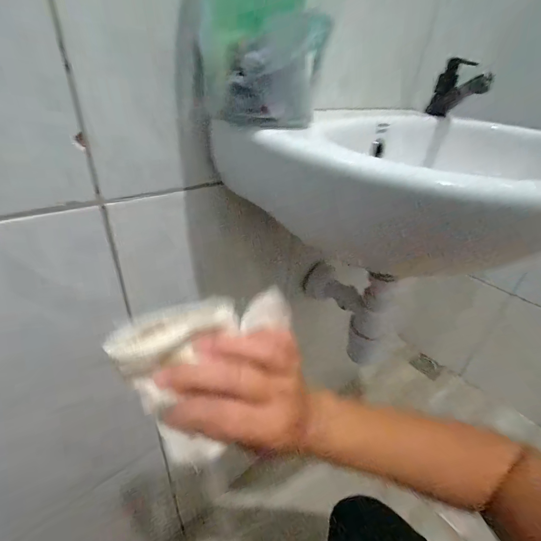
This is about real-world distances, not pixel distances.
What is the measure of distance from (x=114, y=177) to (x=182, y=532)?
0.762m

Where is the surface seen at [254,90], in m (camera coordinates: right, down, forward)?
(-0.012, -0.131, 0.214)

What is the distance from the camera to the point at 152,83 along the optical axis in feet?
0.783

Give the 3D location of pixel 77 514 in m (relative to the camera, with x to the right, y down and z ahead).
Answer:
(-0.373, 0.471, 0.569)

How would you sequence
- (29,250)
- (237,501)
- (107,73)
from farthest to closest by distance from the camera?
(237,501) → (29,250) → (107,73)

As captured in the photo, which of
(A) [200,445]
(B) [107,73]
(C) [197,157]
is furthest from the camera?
(C) [197,157]

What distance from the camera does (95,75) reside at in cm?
21.4

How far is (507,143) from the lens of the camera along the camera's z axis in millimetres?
363

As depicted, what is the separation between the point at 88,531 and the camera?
1.866ft

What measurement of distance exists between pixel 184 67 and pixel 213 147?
0.216ft

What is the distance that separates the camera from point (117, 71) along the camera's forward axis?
22.1 centimetres

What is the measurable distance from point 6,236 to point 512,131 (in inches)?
20.70

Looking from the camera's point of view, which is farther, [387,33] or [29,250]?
[387,33]

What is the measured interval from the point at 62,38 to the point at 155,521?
0.828m

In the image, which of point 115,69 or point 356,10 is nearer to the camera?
point 115,69

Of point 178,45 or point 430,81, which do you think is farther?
point 430,81

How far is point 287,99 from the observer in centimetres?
22.0

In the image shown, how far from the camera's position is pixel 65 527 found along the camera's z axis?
549mm

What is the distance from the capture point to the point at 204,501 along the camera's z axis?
0.682 metres

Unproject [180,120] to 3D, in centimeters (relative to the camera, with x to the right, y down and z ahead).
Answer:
(-8.0, -13.4, 26.3)

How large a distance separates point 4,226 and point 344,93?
2.066 ft

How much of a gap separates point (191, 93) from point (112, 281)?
0.191 m

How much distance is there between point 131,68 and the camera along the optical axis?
0.740ft
